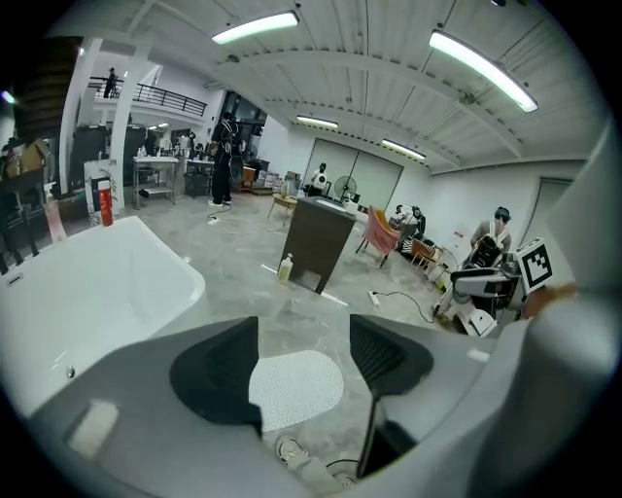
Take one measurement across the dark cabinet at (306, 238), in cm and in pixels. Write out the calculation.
Physical span ≈ 46.3 cm
Edges: (288, 230), (340, 254)
Span in pixels = √((340 − 288)² + (254 − 230)²) = 57 px
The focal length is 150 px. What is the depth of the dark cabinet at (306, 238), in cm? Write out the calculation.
Depth = focal length × physical span / span in pixels = 150 × 46.3 / 57 = 121.8 cm
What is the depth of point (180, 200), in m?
2.247
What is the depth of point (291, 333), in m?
0.903
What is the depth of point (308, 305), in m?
1.169
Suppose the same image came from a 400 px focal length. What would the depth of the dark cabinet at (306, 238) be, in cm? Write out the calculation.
Depth = focal length × physical span / span in pixels = 400 × 46.3 / 57 = 324.9 cm
